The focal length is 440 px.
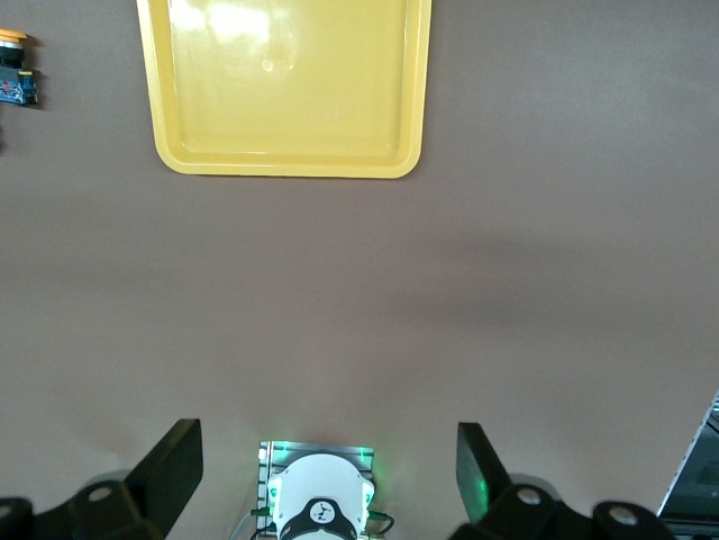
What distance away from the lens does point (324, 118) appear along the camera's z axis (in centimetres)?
56.2

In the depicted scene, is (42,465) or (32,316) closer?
(32,316)

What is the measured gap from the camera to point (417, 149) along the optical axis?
0.556 m

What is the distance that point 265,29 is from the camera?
0.523 m

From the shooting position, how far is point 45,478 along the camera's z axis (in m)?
0.748

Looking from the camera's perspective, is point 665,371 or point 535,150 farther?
point 665,371

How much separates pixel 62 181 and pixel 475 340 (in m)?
0.633

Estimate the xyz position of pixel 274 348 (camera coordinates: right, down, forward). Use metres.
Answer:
(-0.136, 0.119, 0.676)

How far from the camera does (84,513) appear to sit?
99 millimetres

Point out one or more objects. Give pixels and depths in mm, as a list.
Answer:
- yellow tray (285, 101): 553 mm

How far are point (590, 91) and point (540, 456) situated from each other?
1.982 ft

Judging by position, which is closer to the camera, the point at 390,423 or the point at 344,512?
the point at 344,512

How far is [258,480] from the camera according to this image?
0.769 m

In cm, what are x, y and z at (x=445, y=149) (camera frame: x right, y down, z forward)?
(11.1, -16.4, 58.0)

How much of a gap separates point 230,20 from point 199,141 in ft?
0.491

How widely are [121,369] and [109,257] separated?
0.614 ft

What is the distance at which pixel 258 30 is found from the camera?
1.717 ft

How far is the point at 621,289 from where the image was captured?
66.4 centimetres
